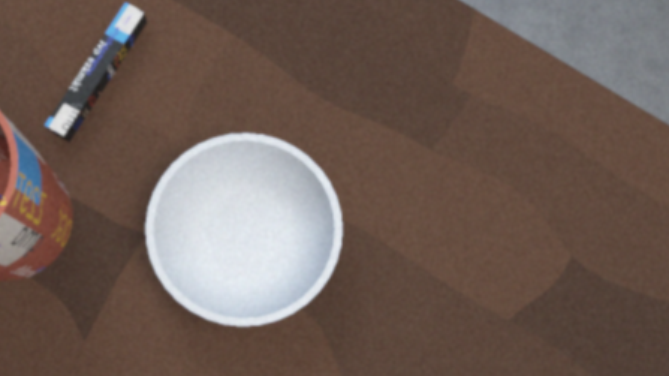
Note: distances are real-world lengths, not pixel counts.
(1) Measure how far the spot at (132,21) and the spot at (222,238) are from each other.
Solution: 10.9 centimeters.
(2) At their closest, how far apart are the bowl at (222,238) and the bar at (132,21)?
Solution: 5.4 centimeters.
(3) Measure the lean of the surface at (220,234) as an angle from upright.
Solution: 90 deg.
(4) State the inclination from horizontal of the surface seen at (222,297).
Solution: 50 deg.
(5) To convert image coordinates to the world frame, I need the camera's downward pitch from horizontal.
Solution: 74 deg.
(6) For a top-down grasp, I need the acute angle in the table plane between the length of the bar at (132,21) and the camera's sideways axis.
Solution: 62 deg.
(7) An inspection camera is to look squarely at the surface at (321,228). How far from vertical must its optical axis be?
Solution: 58 deg.
